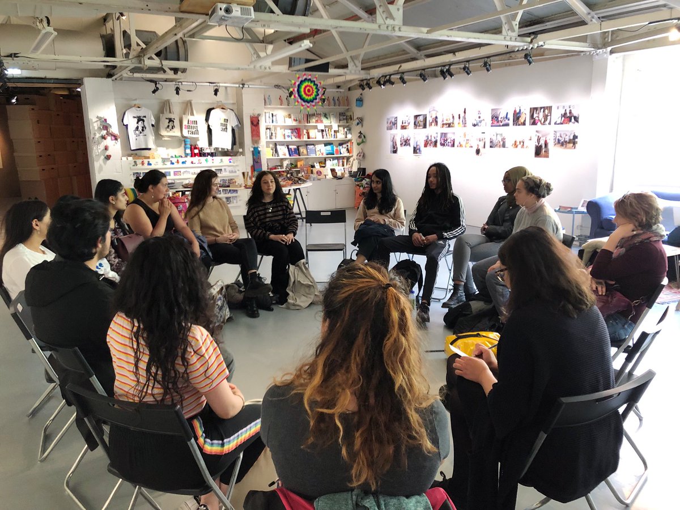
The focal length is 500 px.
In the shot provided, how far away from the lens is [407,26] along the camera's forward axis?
5.03 m

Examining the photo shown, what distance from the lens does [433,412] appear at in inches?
48.1

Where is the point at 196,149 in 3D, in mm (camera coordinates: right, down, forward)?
(-2870, -2100, 9969)

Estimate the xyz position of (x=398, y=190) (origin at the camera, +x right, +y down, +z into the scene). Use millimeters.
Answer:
(1243, -1375, 10578)

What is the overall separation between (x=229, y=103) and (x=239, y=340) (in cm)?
763

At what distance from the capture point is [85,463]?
2.41 metres

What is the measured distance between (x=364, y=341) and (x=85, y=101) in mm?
9241

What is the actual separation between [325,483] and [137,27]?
962cm

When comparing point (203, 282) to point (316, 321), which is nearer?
point (203, 282)

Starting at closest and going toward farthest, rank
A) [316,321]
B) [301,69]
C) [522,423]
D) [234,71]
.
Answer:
[522,423] < [316,321] < [301,69] < [234,71]

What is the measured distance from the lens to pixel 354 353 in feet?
3.83

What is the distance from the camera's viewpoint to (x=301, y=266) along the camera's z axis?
187 inches

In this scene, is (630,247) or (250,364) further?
(250,364)

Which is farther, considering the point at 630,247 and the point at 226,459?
the point at 630,247

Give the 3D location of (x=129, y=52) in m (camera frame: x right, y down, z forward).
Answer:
(-3.18, -3.06, 7.54)

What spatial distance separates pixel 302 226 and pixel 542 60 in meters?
4.51

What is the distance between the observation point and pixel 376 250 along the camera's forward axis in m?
4.88

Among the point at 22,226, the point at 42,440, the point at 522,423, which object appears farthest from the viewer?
the point at 22,226

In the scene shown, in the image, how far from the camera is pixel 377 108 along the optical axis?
10734 millimetres

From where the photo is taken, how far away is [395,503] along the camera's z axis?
1.11 metres

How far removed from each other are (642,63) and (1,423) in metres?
7.84

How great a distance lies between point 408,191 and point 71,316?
882 centimetres

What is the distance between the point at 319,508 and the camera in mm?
1083
